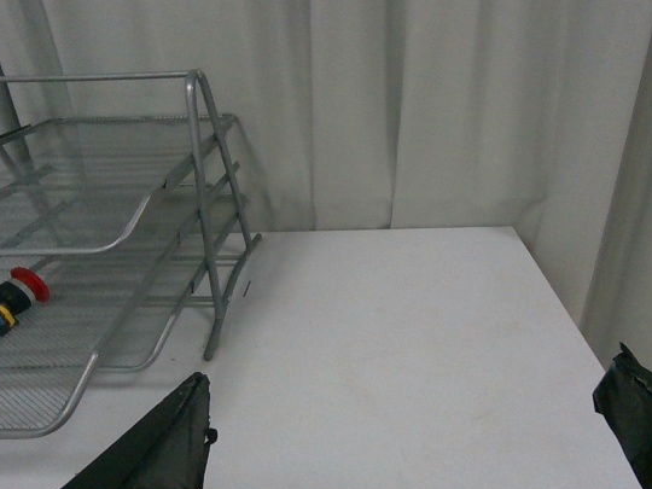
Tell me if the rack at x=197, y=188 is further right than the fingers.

No.

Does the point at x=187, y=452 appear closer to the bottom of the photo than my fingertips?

Yes.

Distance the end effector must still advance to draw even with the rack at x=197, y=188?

37.1 centimeters.

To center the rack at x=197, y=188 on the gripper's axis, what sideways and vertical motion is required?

Left: 15.8 centimeters; down: 10.1 centimeters.

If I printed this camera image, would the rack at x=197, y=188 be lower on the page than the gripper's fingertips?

No.

